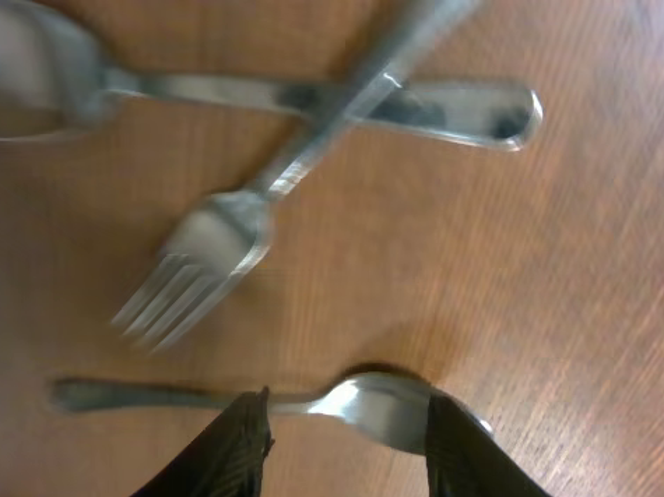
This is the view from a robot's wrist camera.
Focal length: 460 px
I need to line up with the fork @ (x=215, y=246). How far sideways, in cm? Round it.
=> 5 centimetres to the left, approximately.
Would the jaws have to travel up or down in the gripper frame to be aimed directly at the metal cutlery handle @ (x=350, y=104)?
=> Shift up.
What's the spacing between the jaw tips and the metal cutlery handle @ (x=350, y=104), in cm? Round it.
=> 10 centimetres, roughly.
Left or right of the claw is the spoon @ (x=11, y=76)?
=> Going by the photo, left.
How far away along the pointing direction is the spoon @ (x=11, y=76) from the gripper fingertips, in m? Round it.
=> Looks like 0.09 metres.
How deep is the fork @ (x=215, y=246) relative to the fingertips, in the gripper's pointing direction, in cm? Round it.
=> That'd be 9 centimetres.
